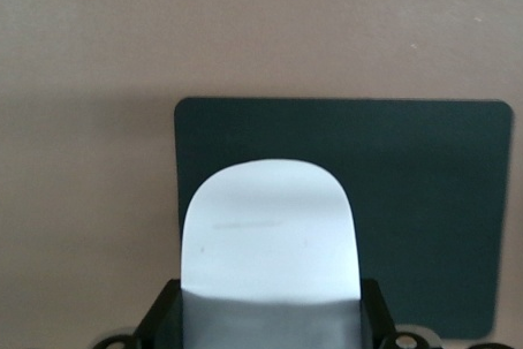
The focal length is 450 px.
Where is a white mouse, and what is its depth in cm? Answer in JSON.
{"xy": [268, 253], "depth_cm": 14.8}
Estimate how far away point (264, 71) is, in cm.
26.4
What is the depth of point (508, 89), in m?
0.261
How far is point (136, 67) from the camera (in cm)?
26.6
